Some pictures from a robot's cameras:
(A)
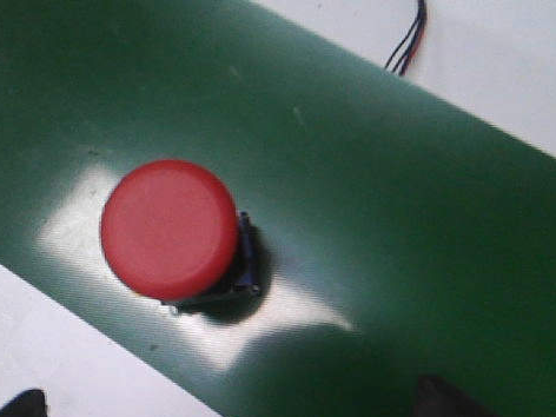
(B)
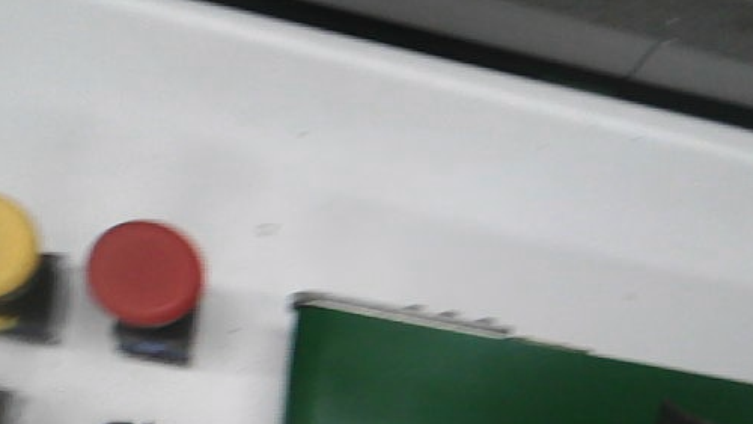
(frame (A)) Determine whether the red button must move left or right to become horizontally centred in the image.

right

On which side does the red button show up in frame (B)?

left

